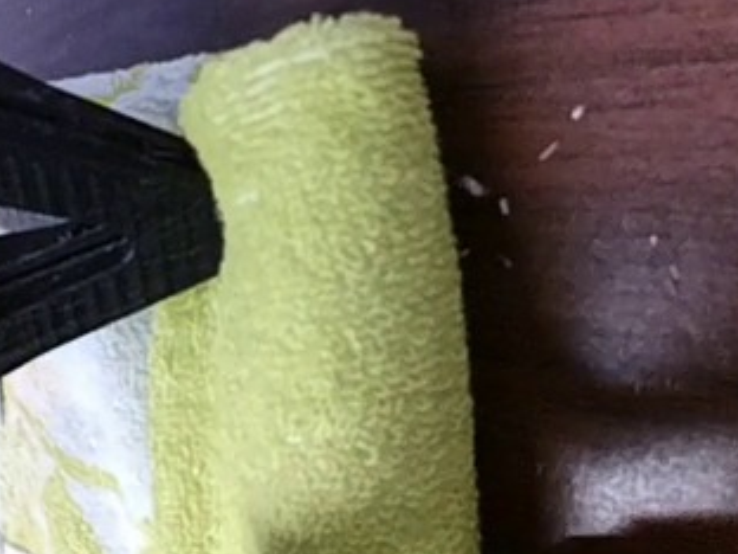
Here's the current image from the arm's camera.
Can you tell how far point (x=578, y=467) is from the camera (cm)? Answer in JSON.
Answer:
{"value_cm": 9.3}
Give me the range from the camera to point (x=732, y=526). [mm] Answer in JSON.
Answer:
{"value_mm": 80}
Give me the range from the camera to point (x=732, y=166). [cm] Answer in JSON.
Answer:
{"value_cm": 7.5}
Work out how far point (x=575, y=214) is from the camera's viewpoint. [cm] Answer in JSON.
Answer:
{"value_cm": 8.9}
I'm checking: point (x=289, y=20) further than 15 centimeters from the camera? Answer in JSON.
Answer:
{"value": false}
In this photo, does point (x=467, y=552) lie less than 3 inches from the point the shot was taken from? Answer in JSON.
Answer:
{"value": false}
